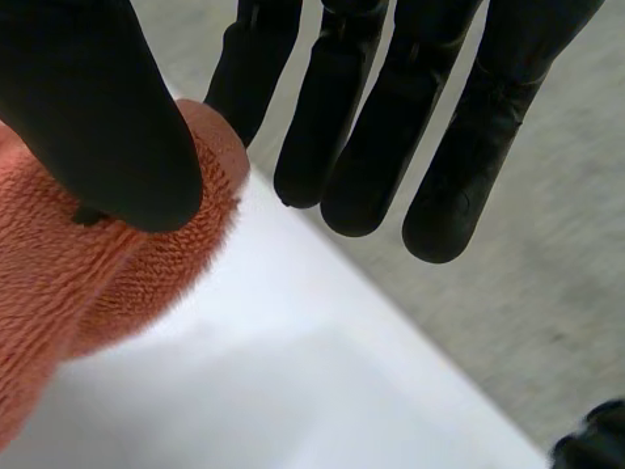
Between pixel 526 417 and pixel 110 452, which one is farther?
pixel 526 417

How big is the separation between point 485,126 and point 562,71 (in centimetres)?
51.8

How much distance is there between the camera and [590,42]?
1.809 ft

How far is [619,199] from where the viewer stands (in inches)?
21.68

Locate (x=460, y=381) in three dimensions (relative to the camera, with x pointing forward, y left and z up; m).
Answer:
(0.593, -0.167, -0.168)

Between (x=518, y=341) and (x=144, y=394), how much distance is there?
0.468m

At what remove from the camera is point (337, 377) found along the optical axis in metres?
0.400

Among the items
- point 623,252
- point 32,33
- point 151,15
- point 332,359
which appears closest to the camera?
point 32,33

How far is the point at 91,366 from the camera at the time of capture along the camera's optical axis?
245 millimetres

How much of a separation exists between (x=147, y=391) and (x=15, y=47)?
228 mm

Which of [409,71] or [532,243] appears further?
[532,243]

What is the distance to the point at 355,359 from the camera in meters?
0.448

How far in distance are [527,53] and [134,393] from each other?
8.91 inches

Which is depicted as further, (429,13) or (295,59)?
(295,59)

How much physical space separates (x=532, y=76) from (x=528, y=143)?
19.83 inches

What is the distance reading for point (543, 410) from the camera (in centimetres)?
59.1

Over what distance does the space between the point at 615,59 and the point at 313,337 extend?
419 millimetres

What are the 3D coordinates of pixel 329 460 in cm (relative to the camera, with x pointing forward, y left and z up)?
(31.3, -1.0, -13.8)

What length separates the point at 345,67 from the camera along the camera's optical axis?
0.139 m

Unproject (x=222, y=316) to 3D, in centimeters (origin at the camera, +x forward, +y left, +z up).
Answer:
(35.7, 6.3, -5.7)

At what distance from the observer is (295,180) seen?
0.473 ft

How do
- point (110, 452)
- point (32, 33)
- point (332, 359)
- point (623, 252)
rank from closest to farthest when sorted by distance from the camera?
point (32, 33) < point (110, 452) < point (332, 359) < point (623, 252)

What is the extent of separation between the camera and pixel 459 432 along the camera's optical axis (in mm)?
475
